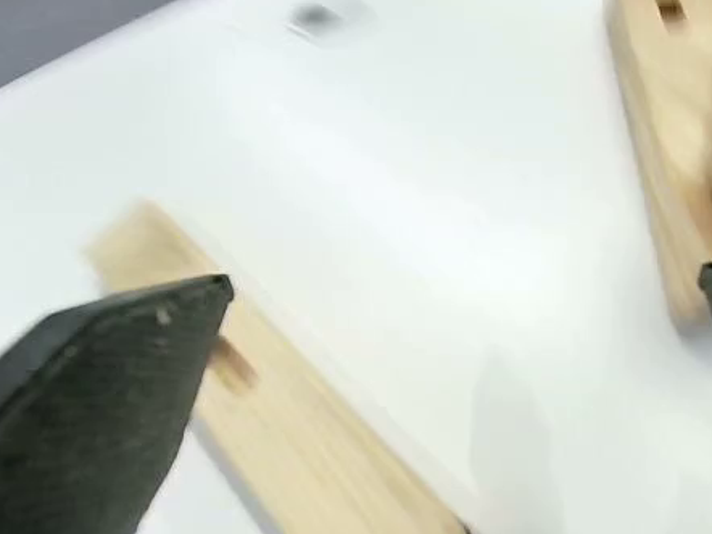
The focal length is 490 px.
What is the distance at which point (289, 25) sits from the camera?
1.253 ft

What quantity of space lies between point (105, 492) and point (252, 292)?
173mm

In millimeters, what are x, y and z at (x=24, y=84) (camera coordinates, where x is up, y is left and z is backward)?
(136, 244, -402)

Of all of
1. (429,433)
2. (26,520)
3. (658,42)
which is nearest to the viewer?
(26,520)

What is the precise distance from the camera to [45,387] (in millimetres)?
62

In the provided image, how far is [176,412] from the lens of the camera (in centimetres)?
8.6

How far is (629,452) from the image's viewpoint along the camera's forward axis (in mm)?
158

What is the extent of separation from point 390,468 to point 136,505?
10.8 centimetres

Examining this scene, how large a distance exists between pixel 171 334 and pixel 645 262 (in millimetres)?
195

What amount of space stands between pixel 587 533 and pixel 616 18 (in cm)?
29.3

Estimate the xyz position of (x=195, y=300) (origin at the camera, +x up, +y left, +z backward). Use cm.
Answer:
(-0.6, 2.8, -9.1)

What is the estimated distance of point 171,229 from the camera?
24.8cm

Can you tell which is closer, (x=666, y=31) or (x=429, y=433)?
(x=429, y=433)

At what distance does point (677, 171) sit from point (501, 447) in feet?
0.47

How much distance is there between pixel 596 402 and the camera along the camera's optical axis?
170 mm

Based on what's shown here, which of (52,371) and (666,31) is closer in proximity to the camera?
(52,371)

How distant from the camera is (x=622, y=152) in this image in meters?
0.24

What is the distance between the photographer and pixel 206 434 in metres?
0.20

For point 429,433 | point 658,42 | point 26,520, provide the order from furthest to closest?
1. point 658,42
2. point 429,433
3. point 26,520

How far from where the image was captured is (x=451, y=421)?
7.03 inches

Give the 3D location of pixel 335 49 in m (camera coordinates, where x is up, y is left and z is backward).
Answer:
(0.154, 0.013, -0.350)

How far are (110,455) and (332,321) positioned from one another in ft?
0.49
